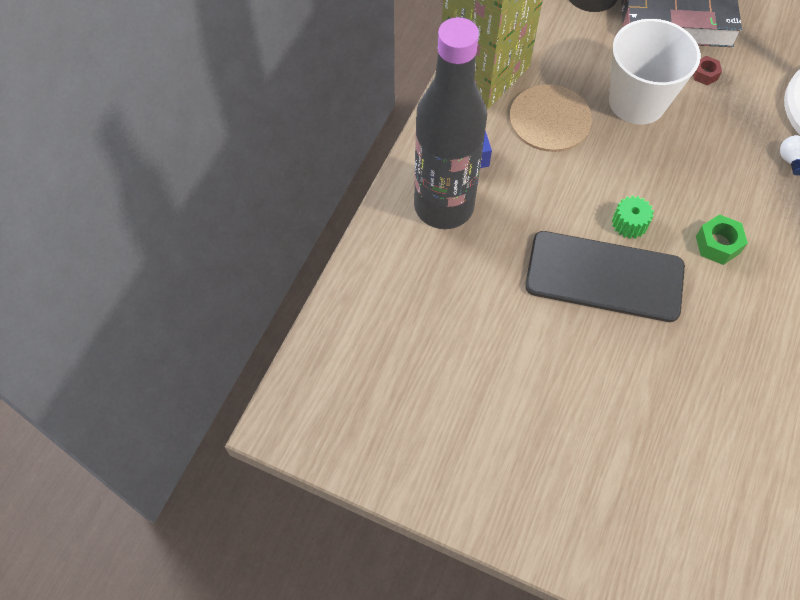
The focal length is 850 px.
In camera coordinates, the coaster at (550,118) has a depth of 884 mm.
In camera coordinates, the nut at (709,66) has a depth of 914 mm.
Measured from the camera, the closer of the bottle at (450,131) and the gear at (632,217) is the bottle.
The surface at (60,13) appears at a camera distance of 835 mm.
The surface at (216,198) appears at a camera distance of 1319 mm.
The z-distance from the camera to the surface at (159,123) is 1082 mm.
